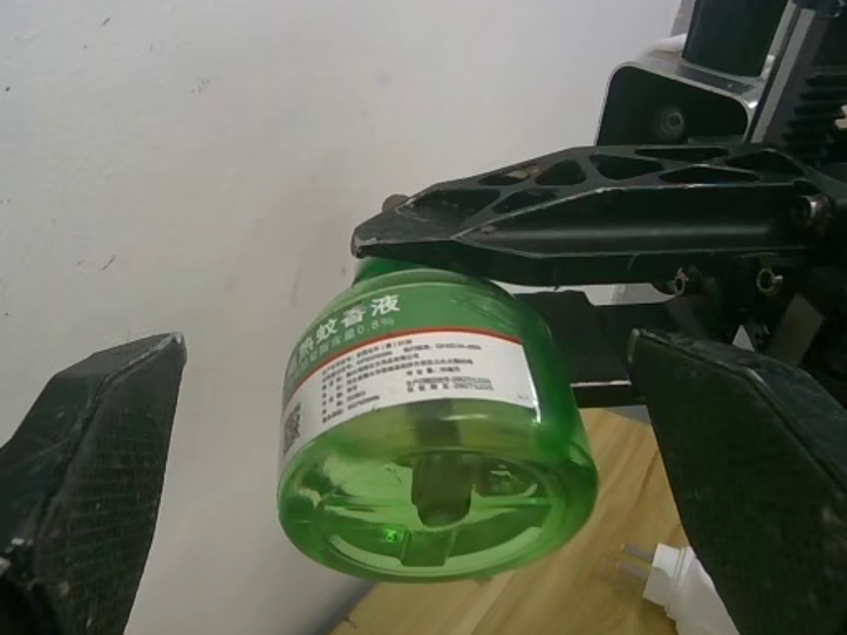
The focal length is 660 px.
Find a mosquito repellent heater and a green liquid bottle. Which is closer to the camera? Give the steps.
Mosquito repellent heater: pixel (687, 602), depth ≈ 29.9 cm
Green liquid bottle: pixel (430, 420), depth ≈ 8.5 cm
Depths: 8.5 < 29.9
Answer: green liquid bottle
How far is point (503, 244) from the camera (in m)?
0.101
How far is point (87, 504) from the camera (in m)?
0.065
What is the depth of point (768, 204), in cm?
10.6
